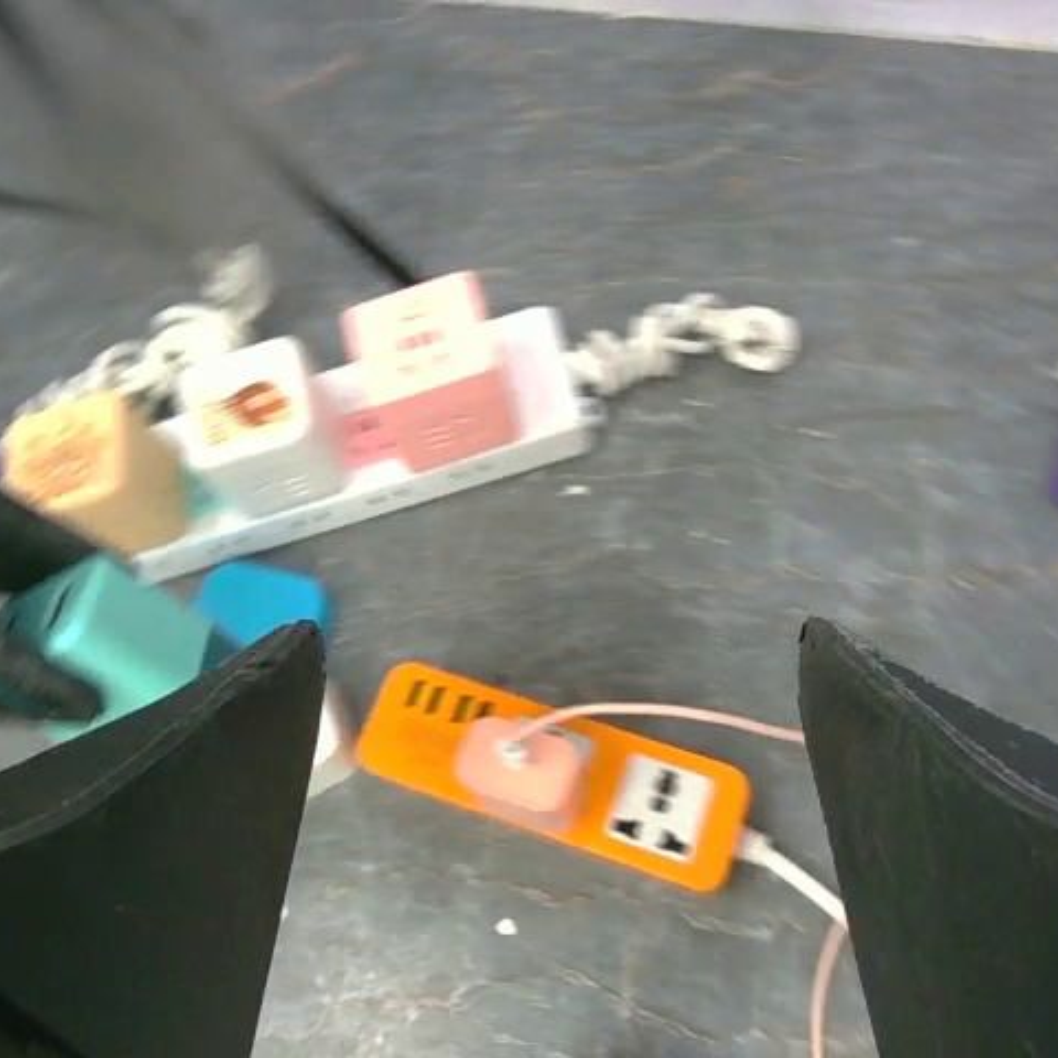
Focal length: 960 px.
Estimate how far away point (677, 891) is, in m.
0.384
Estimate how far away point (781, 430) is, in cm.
47.2
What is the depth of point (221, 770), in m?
0.104
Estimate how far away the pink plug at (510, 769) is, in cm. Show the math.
Actual size ≈ 4.5 cm
Edges: (460, 751), (577, 795)
Size in pixels = sqrt((577 - 460)^2 + (795 - 751)^2) = 125 px
Distance = focal length * actual size / size in pixels = 960 * 4.5 / 125 = 34.6 cm
